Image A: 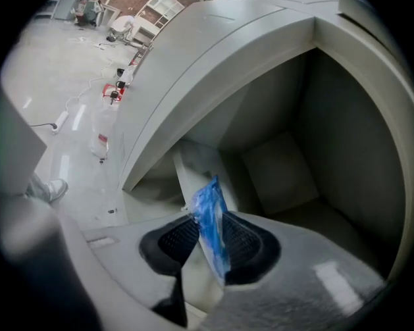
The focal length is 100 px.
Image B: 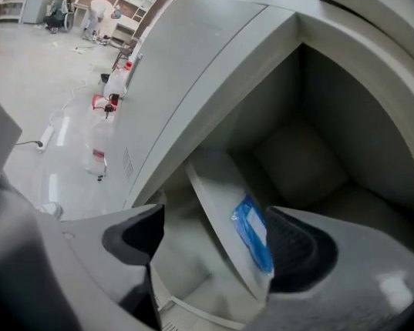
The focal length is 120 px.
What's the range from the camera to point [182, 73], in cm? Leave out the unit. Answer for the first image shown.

7

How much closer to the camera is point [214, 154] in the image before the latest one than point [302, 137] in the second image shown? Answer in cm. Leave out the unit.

10

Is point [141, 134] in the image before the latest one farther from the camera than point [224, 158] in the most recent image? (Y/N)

N

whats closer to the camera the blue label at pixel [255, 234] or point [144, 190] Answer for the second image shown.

blue label at pixel [255, 234]

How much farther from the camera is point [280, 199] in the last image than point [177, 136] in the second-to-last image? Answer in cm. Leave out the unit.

28

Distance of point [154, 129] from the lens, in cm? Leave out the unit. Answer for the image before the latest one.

9

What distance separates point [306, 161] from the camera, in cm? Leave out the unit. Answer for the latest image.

35

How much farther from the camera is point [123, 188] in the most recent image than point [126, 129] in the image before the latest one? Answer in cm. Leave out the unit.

12

